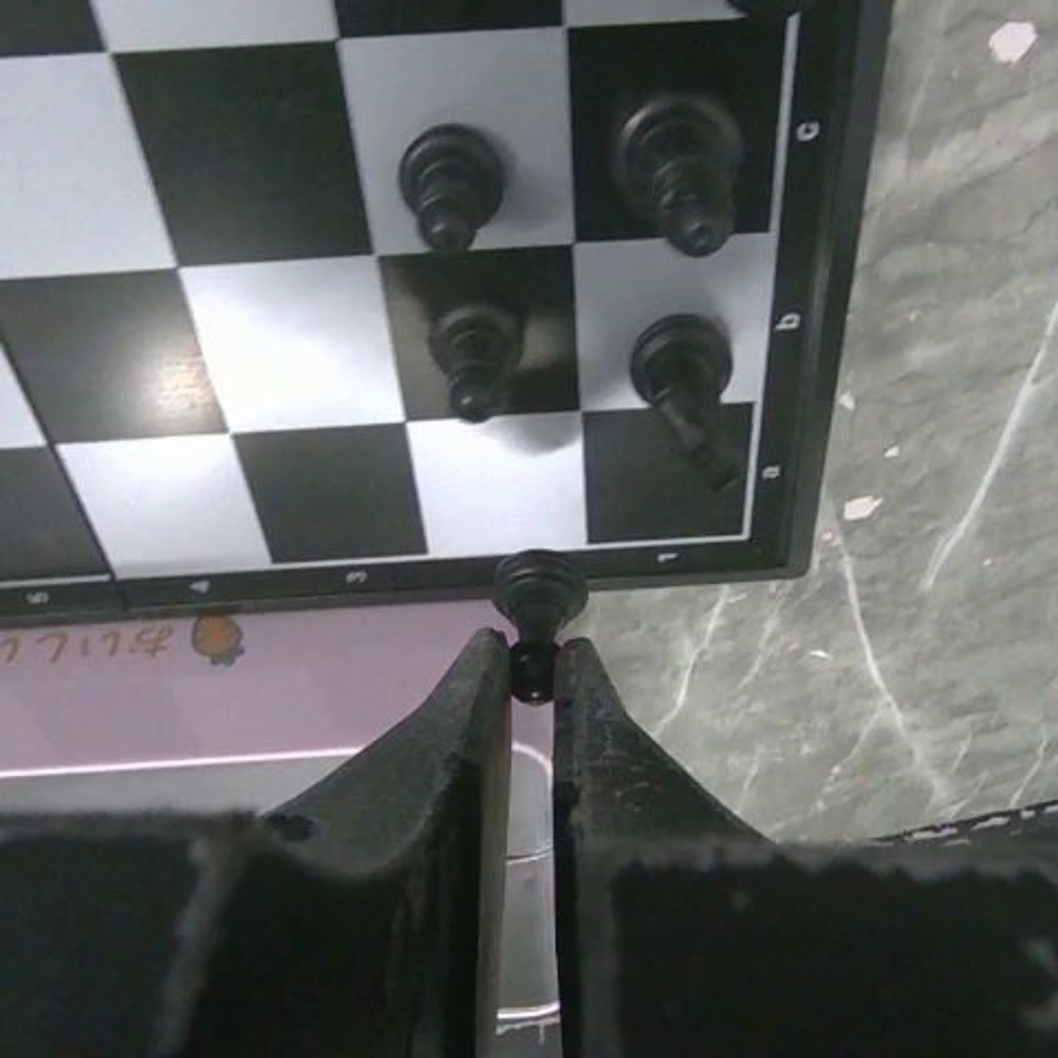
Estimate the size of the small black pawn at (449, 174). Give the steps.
True size ≈ 1.6 cm
Endpoints: (428, 131), (477, 229)
Size in pixels = √((477 - 428)² + (229 - 131)²) = 110 px
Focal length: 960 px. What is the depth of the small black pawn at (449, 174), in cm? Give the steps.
Distance from the camera = focal length × true size / size in pixels = 960 × 1.6 / 110 = 14.0 cm
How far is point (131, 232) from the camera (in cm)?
14.6
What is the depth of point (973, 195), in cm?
16.7
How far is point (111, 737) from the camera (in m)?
0.180
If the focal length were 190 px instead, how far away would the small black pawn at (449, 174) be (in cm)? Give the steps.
Distance from the camera = focal length × true size / size in pixels = 190 × 1.6 / 110 = 2.8 cm
